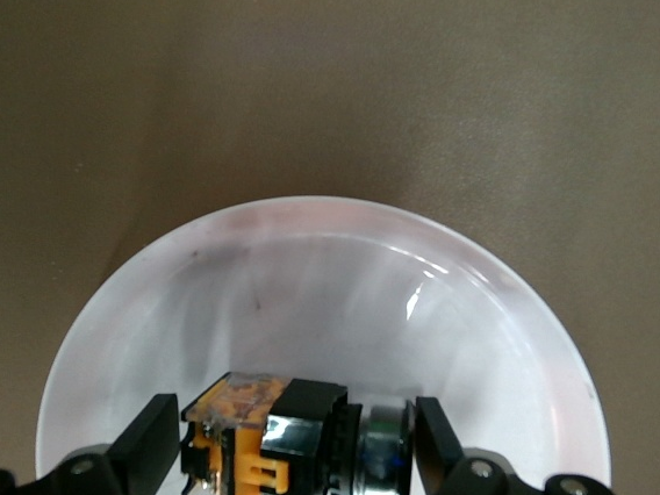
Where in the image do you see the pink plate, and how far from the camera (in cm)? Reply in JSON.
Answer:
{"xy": [303, 270], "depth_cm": 15.5}

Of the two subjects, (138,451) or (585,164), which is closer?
(138,451)

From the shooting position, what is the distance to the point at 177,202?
15.7 cm

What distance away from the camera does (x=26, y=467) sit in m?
0.17

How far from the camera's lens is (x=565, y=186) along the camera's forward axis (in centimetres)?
14.8

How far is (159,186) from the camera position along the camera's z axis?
157 mm

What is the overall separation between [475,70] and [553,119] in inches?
1.18

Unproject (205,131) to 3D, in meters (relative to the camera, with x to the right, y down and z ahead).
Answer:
(-0.043, -0.039, 0.153)

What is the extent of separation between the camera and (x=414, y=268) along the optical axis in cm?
15.1

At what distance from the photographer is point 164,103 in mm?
153

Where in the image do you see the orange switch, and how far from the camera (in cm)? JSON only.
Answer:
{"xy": [268, 437], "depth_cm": 12.9}

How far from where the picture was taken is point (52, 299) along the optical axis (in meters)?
0.16

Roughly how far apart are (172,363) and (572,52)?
17.1 centimetres

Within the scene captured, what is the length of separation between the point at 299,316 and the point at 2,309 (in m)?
0.11

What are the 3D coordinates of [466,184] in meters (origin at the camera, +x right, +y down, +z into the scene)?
(0.046, -0.021, 0.150)

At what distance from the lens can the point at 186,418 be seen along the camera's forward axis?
134 millimetres

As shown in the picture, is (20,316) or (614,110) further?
(20,316)

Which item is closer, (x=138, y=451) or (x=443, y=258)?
(x=138, y=451)

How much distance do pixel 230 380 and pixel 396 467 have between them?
64 mm
